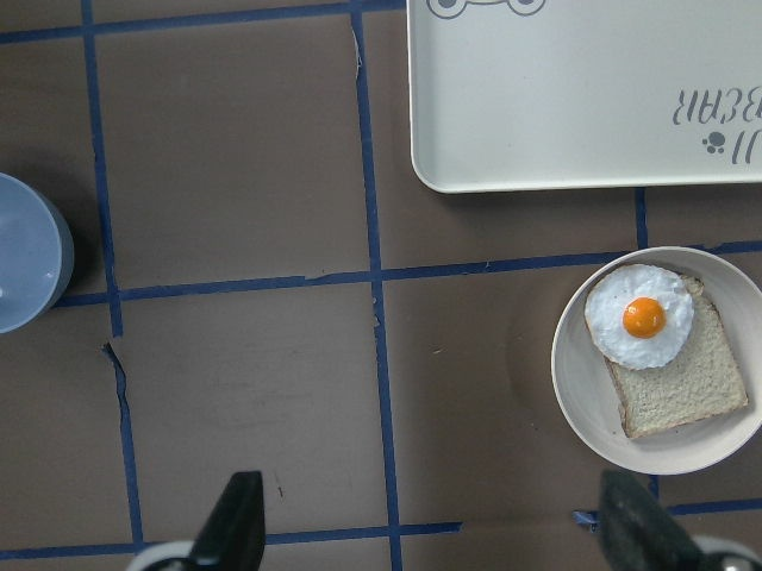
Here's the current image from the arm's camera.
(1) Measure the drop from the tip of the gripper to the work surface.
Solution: 34.0 cm
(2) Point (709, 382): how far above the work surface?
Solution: 2.0 cm
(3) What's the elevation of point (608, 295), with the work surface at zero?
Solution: 2.6 cm
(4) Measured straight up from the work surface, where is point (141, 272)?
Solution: 0.0 cm
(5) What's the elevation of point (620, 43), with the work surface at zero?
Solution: 0.0 cm
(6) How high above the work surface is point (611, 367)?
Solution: 1.7 cm
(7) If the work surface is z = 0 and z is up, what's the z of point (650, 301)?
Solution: 3.2 cm
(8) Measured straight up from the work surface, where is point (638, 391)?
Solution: 1.9 cm
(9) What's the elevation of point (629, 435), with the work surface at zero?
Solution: 1.9 cm
